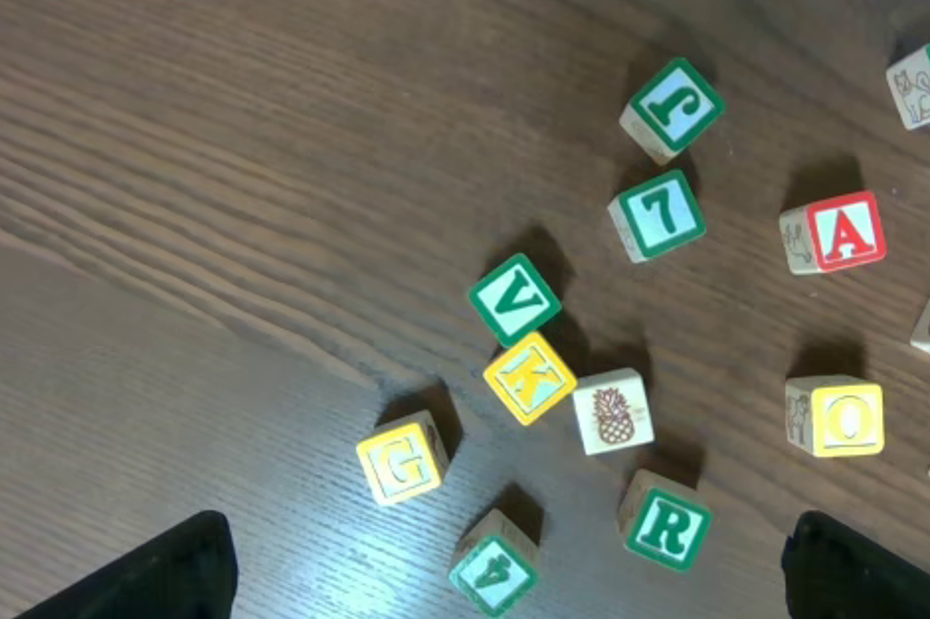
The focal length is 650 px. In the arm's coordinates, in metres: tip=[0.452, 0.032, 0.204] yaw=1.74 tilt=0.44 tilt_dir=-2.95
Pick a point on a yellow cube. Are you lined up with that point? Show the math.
Yellow cube: at (529, 378)
Spot straight below the gripper: (505, 395)
Error right in the picture ≈ 0.009 m
Error up in the picture ≈ 0.008 m
Picture right, in the arm's axes = (cos(yaw), sin(yaw)) = (cos(1.74), sin(1.74)) = (-0.168, 0.986)
Picture up, in the arm's axes = (-sin(yaw), cos(yaw)) = (-0.986, -0.168)
Move = error right × picture right + error up × picture up = 0.009 × (-0.168, 0.986) + 0.008 × (-0.986, -0.168) = (-0.009, 0.008) m
Target = tip + move = (0.452, 0.032) + (-0.009, 0.008) = (0.443, 0.040) m
Distance to move = √((-0.009)² + 0.008²) = 0.012 m
Lined up (within 0.02 m)? 0.012 < 0.02, so yes
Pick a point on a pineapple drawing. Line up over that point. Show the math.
Pineapple drawing: at (616, 430)
Spot straight below the gripper: (505, 395)
Error right in the picture ≈ 0.047 m
Error up in the picture ≈ -0.014 m
Picture right, in the arm's axes = (cos(yaw), sin(yaw)) = (cos(1.74), sin(1.74)) = (-0.168, 0.986)
Picture up, in the arm's axes = (-sin(yaw), cos(yaw)) = (-0.986, -0.168)
Move = error right × picture right + error up × picture up = 0.047 × (-0.168, 0.986) + (-0.014) × (-0.986, -0.168) = (0.006, 0.049) m
Target = tip + move = (0.452, 0.032) + (0.006, 0.049) = (0.458, 0.081) m
Distance to move = √(0.006² + 0.049²) = 0.049 m
Already lined up (within 0.02 m)? 0.049 ≥ 0.02, so no
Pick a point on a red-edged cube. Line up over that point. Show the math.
Red-edged cube: at (832, 230)
Spot straight below the gripper: (505, 395)
Error right in the picture ≈ 0.136 m
Error up in the picture ≈ 0.072 m
Picture right, in the arm's axes = (cos(yaw), sin(yaw)) = (cos(1.74), sin(1.74)) = (-0.168, 0.986)
Picture up, in the arm's axes = (-sin(yaw), cos(yaw)) = (-0.986, -0.168)
Move = error right × picture right + error up × picture up = 0.136 × (-0.168, 0.986) + 0.072 × (-0.986, -0.168) = (-0.094, 0.122) m
Target = tip + move = (0.452, 0.032) + (-0.094, 0.122) = (0.358, 0.154) m
Distance to move = √((-0.094)² + 0.122²) = 0.154 m
Already lined up (within 0.02 m)? 0.154 ≥ 0.02, so no
